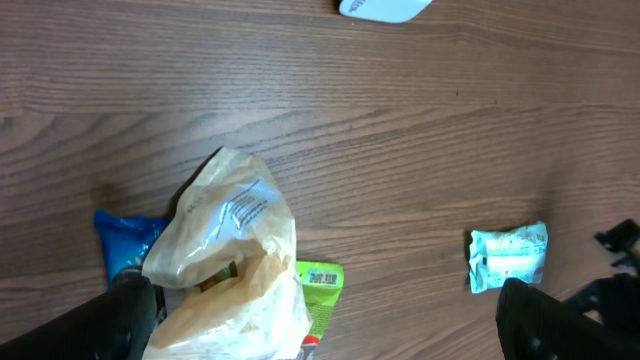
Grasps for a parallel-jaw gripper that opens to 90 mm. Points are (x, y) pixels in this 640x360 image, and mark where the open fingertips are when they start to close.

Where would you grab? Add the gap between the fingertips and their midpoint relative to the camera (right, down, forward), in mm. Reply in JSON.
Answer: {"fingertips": [[507, 280], [510, 222]], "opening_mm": 83, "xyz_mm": [259, 98, 446]}

